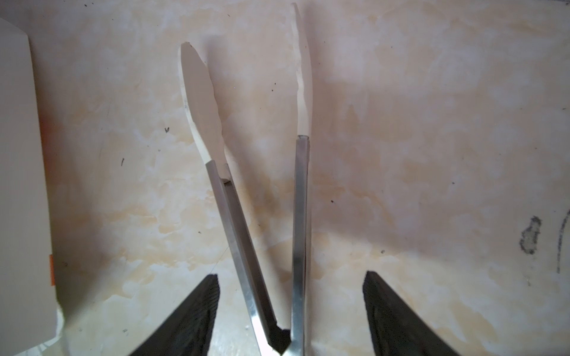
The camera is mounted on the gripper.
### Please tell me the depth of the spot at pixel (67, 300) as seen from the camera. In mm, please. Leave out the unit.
166

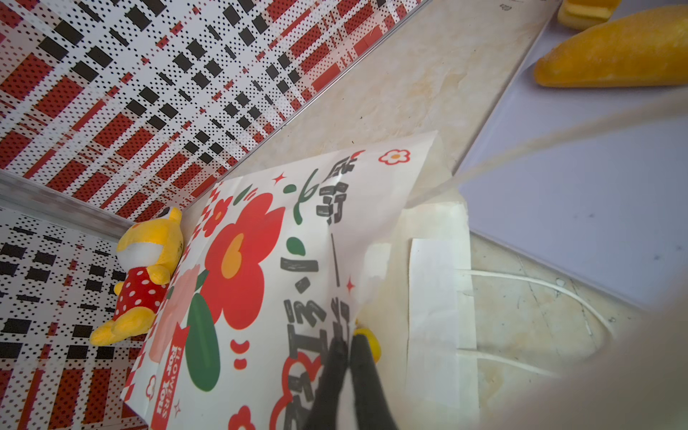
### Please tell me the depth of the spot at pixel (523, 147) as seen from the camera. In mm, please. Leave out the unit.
260

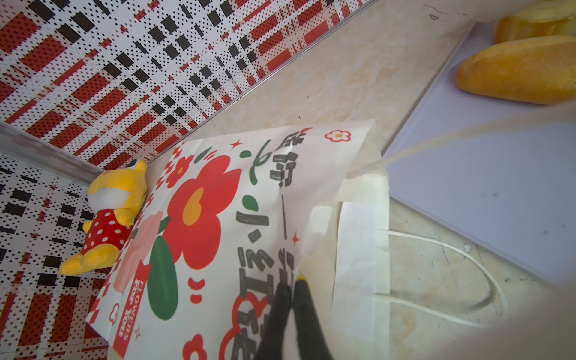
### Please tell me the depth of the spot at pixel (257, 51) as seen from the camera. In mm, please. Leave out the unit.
491

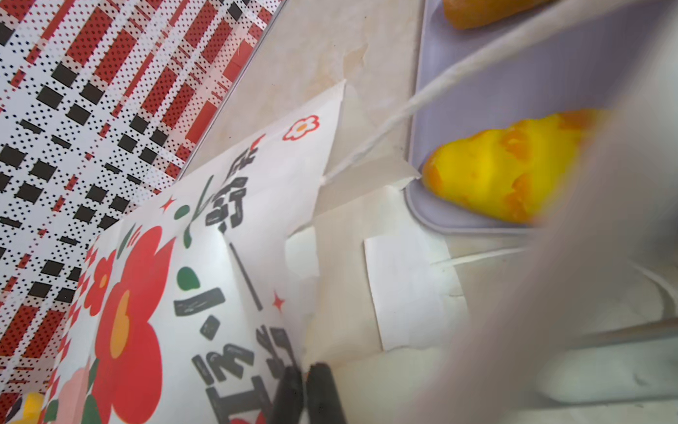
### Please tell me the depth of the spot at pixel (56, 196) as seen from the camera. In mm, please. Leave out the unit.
395

